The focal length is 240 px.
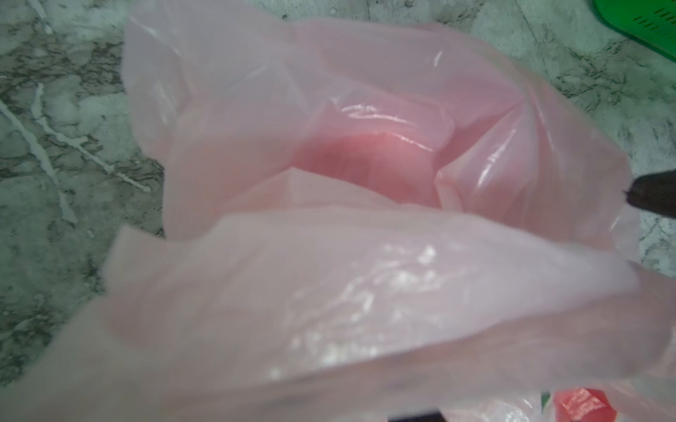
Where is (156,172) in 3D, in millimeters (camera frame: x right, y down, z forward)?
(-113, -24, 141)

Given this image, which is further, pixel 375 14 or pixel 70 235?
pixel 375 14

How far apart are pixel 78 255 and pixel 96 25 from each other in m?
0.126

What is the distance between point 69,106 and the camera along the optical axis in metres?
0.134

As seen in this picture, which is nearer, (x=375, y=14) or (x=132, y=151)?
(x=132, y=151)

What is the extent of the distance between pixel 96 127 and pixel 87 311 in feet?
0.313

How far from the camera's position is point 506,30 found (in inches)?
7.93

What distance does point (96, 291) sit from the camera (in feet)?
0.433

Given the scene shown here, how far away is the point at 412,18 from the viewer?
0.601 feet

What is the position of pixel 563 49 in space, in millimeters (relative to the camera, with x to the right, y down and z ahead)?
(197, -142, 214)

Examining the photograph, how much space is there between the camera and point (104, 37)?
0.140 metres

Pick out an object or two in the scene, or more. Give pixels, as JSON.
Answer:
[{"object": "apple", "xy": [365, 160]}, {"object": "bag", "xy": [329, 292]}]

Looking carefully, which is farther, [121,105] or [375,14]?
[375,14]

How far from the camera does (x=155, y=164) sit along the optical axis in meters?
0.141

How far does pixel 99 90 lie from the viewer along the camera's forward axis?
138mm

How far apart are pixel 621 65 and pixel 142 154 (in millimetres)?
411

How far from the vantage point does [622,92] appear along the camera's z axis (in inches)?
8.90

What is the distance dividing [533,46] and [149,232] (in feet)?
1.063
